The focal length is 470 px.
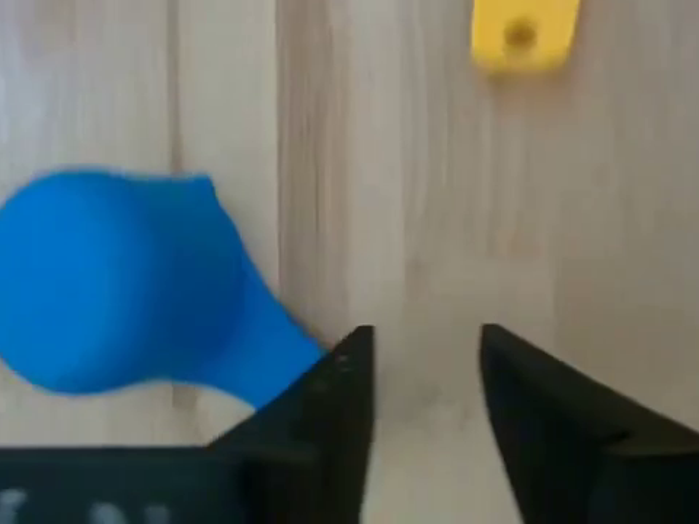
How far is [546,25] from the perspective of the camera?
13.0cm

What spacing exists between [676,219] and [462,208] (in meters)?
0.062

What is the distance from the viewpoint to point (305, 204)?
0.169 m

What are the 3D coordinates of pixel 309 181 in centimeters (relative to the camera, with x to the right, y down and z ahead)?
(-1.4, -2.8, 16.8)

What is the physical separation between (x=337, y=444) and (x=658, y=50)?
5.65 inches

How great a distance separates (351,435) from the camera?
0.073 meters

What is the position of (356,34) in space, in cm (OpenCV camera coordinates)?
(0.2, -7.8, 16.2)

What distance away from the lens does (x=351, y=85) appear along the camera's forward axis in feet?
0.534

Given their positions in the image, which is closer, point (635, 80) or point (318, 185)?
point (635, 80)

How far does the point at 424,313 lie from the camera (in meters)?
0.155

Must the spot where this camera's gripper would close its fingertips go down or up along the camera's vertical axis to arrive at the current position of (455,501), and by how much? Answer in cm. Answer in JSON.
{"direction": "down", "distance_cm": 5.9}

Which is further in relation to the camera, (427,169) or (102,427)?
(102,427)

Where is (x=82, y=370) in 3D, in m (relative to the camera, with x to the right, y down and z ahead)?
(-0.078, 0.032, 0.144)

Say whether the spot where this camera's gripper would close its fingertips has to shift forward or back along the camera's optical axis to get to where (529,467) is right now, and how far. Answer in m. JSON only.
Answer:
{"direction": "back", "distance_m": 0.032}

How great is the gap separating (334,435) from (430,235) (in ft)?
0.334

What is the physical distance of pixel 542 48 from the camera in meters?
0.130

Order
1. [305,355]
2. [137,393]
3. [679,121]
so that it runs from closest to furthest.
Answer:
[679,121], [305,355], [137,393]

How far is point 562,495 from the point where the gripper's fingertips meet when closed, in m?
0.047

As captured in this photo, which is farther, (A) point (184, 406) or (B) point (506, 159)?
(A) point (184, 406)

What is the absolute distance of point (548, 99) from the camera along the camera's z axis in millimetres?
141

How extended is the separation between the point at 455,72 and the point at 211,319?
0.378ft

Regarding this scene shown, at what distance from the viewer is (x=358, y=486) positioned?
8.0 centimetres

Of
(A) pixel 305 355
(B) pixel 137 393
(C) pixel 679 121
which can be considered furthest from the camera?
(B) pixel 137 393

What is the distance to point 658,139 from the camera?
131mm

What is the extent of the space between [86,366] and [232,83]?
10.8 centimetres

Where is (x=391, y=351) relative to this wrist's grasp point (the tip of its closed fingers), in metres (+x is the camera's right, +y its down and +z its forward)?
(-0.004, 0.010, 0.051)

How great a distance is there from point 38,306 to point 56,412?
0.087m
